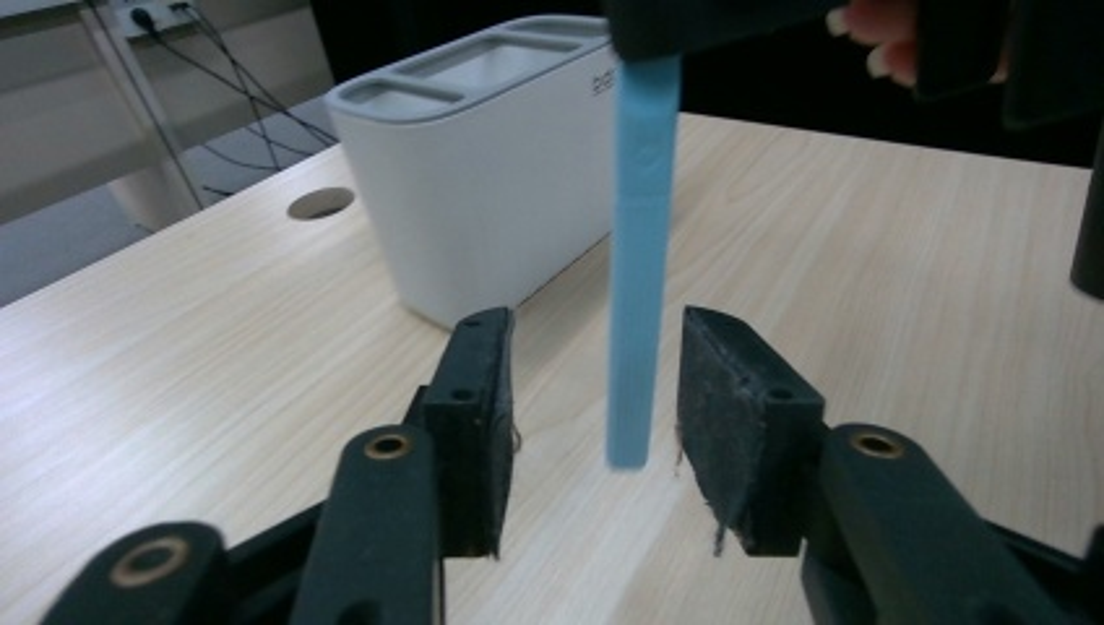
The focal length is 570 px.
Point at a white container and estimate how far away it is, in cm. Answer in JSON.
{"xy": [472, 126], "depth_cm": 22.0}
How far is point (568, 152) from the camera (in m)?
0.277
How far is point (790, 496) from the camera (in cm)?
7.6
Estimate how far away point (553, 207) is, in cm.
28.4
